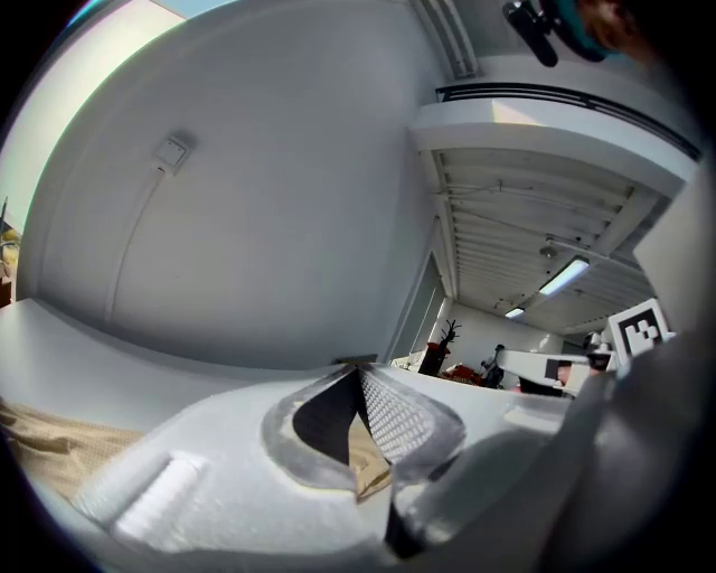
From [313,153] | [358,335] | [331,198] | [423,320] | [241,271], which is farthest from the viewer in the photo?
[423,320]

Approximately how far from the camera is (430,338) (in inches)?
183.62

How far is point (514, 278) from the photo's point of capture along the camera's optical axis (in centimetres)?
252.4

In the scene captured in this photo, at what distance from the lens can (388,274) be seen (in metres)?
1.289

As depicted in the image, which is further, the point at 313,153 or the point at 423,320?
the point at 423,320

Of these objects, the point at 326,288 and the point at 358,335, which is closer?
the point at 326,288

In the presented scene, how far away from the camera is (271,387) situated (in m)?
0.442

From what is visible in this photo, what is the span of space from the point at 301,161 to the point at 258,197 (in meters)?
0.220

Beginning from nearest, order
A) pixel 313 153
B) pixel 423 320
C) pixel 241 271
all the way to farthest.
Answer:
pixel 241 271 < pixel 313 153 < pixel 423 320

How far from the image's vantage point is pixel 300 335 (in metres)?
0.757

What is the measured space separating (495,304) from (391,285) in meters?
4.681

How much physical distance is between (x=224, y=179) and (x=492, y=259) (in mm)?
3383

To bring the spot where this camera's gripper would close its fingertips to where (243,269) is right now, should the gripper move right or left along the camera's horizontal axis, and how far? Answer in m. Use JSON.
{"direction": "left", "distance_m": 0.389}

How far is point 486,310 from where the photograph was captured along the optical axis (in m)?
4.602

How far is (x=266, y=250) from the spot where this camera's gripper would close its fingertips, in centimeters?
57.4

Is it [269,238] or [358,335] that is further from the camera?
[358,335]

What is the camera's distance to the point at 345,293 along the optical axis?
942 mm

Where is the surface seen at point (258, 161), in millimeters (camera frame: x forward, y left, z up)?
(436, 321, 399)

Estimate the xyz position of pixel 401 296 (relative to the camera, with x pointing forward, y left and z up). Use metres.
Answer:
(1.615, -0.429, -0.124)

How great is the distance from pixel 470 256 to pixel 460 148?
6.990 ft

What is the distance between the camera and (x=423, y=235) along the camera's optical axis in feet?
5.498

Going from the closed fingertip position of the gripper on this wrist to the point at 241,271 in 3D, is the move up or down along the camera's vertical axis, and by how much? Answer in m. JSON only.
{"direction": "up", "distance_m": 0.093}

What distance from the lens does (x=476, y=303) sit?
4.680 metres

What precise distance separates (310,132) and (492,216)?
2116 millimetres

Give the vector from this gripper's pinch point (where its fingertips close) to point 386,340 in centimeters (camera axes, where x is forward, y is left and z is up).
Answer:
(152.2, -28.7, -52.5)

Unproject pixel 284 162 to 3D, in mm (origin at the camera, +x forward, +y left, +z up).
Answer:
(498, 257, 428)

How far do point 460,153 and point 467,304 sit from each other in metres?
5.024
